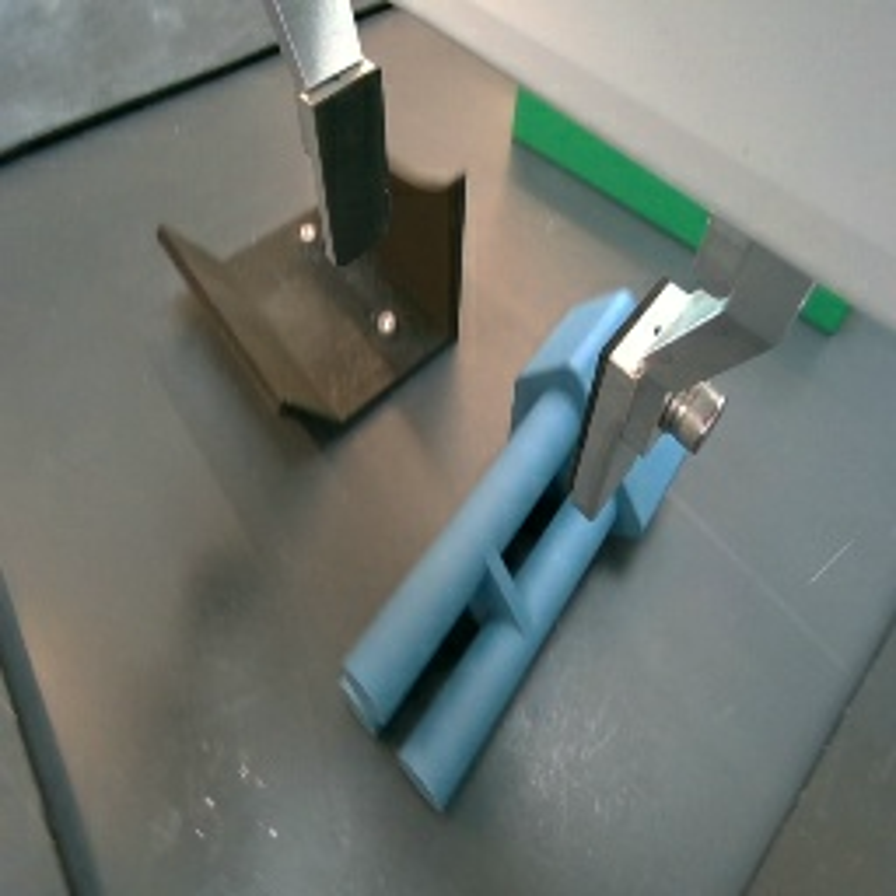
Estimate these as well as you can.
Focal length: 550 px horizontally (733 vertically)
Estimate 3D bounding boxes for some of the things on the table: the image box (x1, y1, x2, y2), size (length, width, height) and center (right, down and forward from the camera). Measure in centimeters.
1. blue plastic double tube: [343, 294, 682, 808], [14.5, 5.9, 6.5], [2.5, 2.5, 20.2] cm

